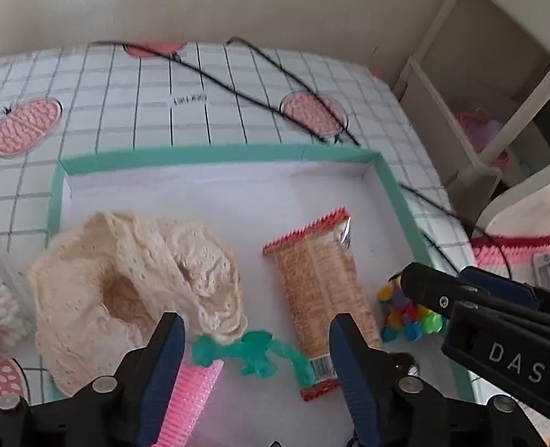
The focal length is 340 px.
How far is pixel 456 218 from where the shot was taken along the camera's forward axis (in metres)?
0.273

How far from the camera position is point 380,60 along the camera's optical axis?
17.43 inches

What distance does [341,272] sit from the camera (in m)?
0.178

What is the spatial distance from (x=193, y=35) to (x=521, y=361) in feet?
1.444

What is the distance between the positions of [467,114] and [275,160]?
375mm

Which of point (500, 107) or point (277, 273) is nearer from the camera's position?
point (277, 273)

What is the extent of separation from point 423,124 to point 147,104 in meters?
0.357

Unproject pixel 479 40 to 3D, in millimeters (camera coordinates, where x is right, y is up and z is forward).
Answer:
(315, 280, 384)

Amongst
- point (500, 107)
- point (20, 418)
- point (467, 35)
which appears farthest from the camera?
point (500, 107)

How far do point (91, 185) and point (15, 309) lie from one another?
9.3 centimetres

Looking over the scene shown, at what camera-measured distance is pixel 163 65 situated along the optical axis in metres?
0.284

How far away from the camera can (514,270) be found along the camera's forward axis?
11.19 inches

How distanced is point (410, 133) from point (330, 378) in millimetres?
272

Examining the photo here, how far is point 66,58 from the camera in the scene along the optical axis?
25.9 cm

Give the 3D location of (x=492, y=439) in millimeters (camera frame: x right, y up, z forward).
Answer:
(48, -46, 50)

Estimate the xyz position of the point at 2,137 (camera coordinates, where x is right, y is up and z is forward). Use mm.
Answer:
(-219, 73, 199)

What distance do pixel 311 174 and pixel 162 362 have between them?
0.612 ft

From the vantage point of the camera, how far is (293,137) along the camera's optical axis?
27.5cm

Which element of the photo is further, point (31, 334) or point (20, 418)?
point (31, 334)

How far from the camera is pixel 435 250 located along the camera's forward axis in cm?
25.3

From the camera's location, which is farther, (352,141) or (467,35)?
(467,35)

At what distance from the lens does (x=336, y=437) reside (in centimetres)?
16.0

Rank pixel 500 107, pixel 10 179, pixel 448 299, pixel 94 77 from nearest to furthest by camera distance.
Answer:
1. pixel 448 299
2. pixel 10 179
3. pixel 94 77
4. pixel 500 107
